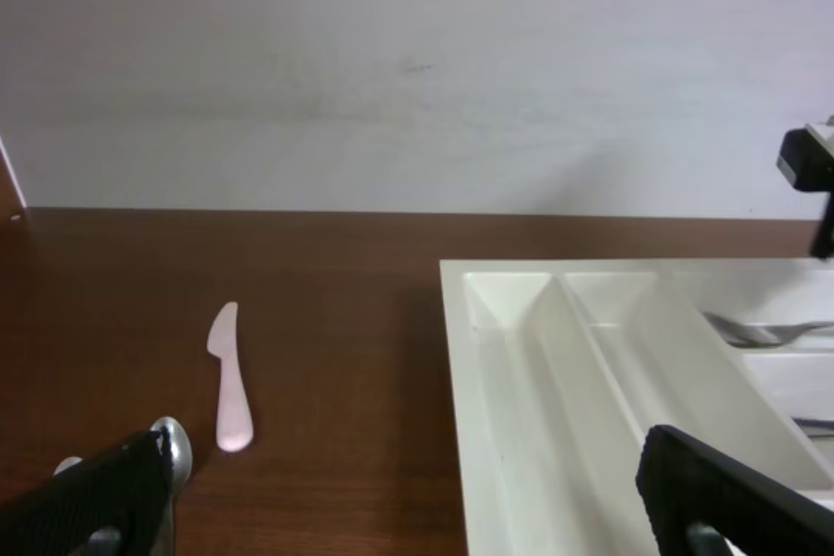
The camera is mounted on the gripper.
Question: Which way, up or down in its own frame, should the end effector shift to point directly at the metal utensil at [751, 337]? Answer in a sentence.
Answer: To aim directly at the metal utensil at [751, 337], the end effector must shift, in its own frame, down.

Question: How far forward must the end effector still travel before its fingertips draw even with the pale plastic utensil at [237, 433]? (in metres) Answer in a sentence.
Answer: I'd say 0.162 m.

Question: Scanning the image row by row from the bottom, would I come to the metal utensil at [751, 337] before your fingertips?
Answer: No.

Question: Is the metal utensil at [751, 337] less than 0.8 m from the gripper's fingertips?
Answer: yes

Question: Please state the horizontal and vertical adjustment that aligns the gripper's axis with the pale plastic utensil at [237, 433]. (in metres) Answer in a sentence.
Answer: It's 0.104 m to the left and 0.147 m down in the gripper's frame.

